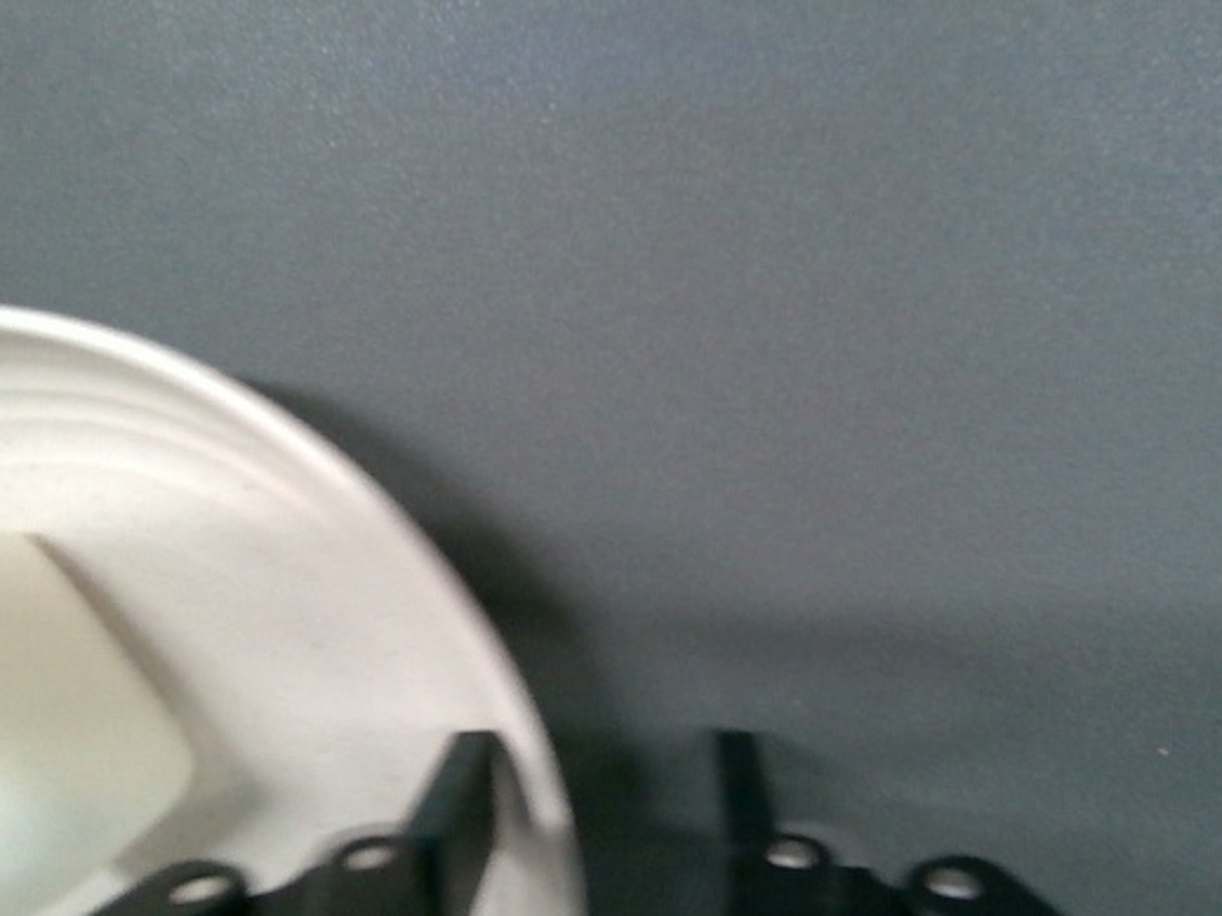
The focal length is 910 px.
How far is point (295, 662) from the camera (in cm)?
15.8
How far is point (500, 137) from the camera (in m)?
0.151
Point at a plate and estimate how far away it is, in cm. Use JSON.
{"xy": [314, 563], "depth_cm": 15.3}
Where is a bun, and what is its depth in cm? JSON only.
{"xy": [17, 733], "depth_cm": 14.2}
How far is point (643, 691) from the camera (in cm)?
16.2
